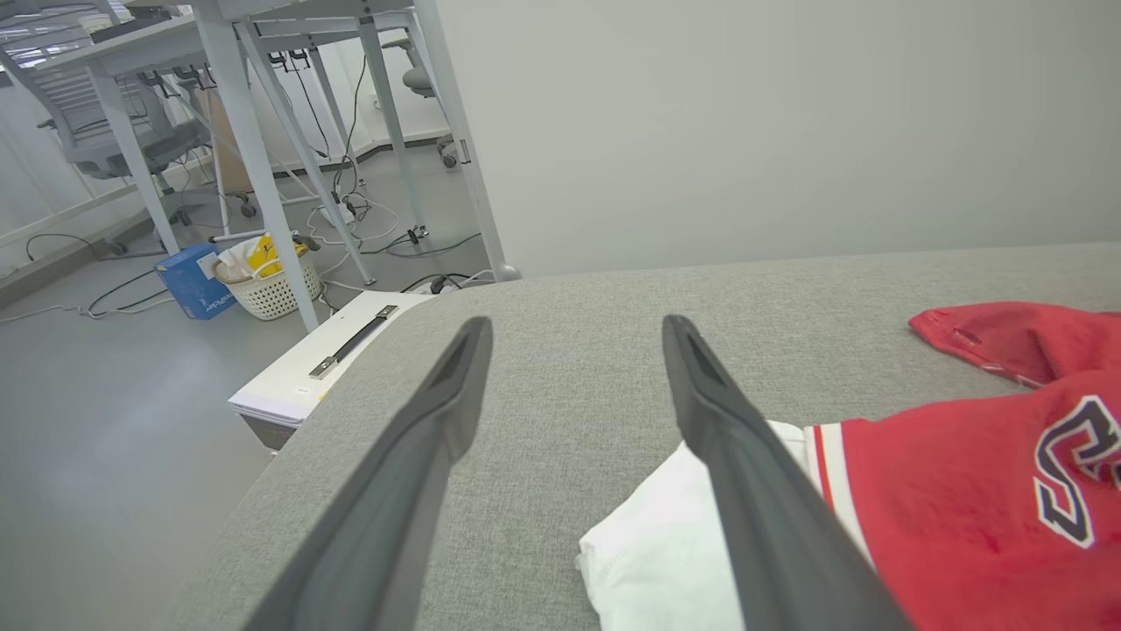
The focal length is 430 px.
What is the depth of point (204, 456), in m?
0.854
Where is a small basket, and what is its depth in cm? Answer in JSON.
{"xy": [266, 296], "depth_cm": 121.9}
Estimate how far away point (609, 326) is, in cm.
34.1
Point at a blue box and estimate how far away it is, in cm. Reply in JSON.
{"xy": [185, 270], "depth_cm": 124.9}
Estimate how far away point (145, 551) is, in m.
0.690
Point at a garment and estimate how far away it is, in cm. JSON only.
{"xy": [970, 485], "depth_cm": 17.3}
